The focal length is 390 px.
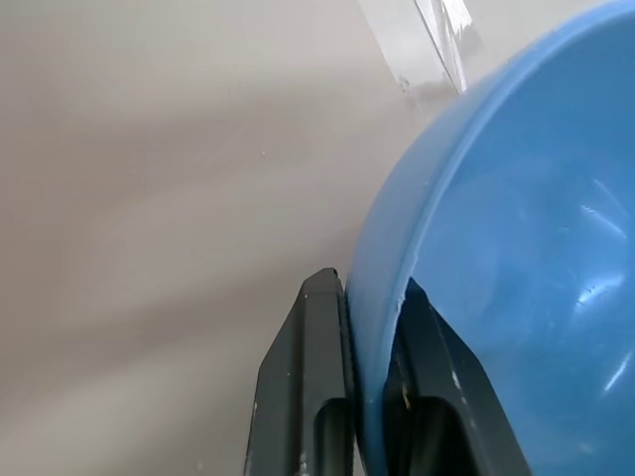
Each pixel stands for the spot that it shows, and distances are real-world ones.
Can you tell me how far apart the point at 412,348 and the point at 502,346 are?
8.4 cm

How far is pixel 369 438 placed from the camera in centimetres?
6.1

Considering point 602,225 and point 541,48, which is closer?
point 541,48

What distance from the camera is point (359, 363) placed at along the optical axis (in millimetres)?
67

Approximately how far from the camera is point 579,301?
13.0cm

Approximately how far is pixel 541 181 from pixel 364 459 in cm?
9.9

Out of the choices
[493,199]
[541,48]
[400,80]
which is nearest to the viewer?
[541,48]

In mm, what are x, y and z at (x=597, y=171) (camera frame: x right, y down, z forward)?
(90, -21, 122)

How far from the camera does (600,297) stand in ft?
0.430

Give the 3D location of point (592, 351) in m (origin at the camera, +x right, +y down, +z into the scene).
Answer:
(0.097, 0.039, 0.134)

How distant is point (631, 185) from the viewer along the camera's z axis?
0.123m

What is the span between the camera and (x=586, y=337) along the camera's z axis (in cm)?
13.3

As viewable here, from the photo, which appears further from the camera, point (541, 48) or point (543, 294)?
point (543, 294)

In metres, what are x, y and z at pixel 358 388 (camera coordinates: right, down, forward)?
(0.008, 0.025, 0.065)

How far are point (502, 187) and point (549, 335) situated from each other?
5.6 centimetres

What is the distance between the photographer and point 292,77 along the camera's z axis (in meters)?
0.133

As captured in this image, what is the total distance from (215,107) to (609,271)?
0.141 m

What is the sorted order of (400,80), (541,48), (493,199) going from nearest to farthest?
(541,48) < (493,199) < (400,80)

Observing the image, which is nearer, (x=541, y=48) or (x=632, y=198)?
(x=541, y=48)

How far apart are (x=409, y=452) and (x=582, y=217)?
10.8 cm

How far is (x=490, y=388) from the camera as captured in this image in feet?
0.199

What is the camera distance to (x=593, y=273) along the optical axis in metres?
0.130
